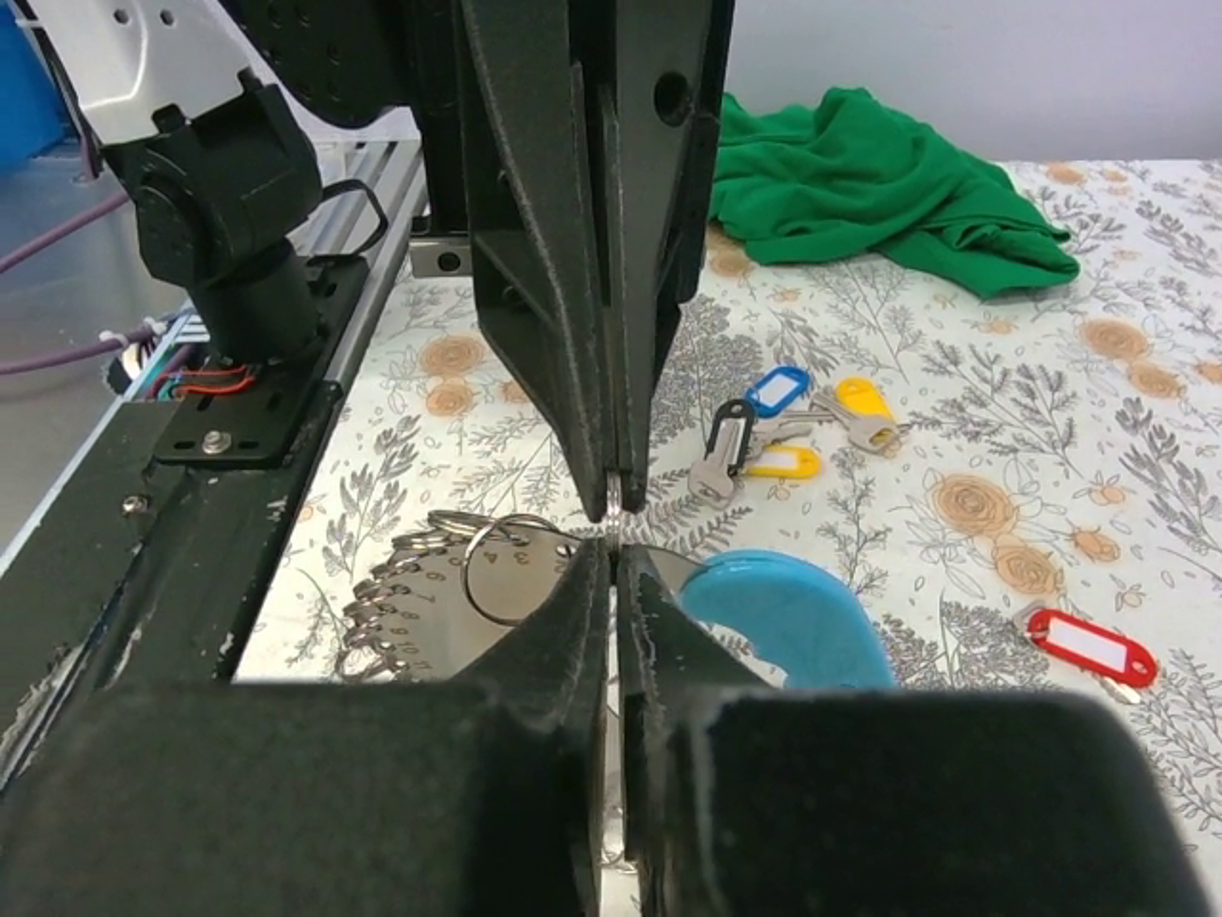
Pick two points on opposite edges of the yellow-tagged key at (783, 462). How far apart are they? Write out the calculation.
Physical span ≈ 3.5 cm
Edges: (753, 462), (820, 462)
Span in pixels = 820 - 753 = 67 px
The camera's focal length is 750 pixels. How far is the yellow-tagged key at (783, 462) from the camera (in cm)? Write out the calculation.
Depth = focal length × physical span / span in pixels = 750 × 3.5 / 67 = 39.2 cm
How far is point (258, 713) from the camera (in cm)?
3.4
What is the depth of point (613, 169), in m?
0.143
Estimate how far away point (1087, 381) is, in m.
0.423
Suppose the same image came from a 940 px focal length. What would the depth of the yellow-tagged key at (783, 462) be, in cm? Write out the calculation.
Depth = focal length × physical span / span in pixels = 940 × 3.5 / 67 = 49.1 cm
